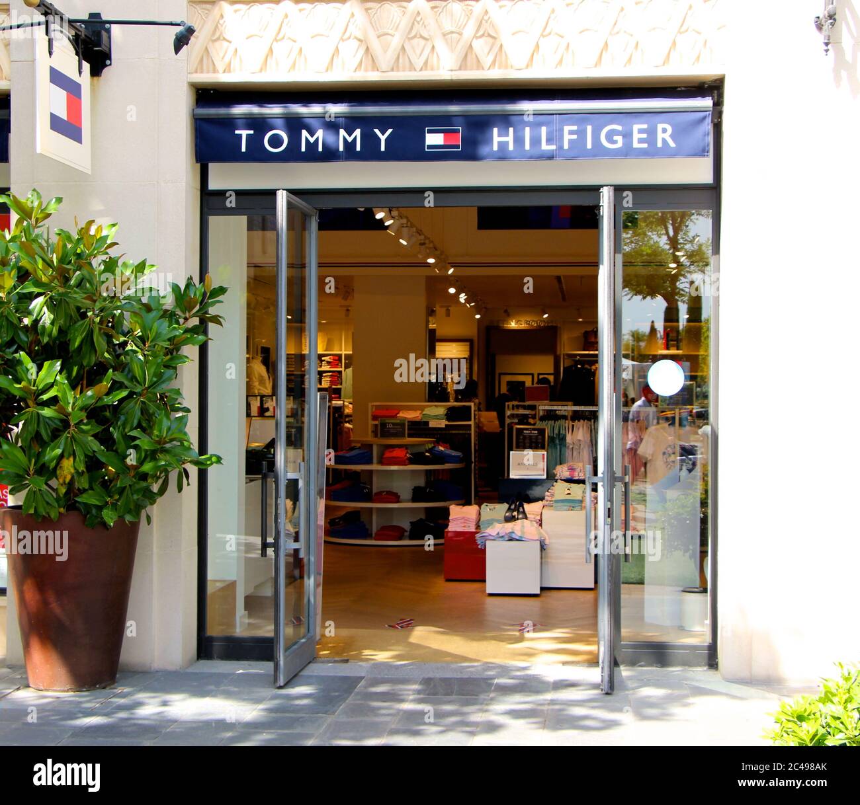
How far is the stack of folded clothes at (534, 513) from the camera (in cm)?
843.4
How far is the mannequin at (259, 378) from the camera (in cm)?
588.3
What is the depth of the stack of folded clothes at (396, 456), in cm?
1020.3
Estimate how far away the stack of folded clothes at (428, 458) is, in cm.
1040.6
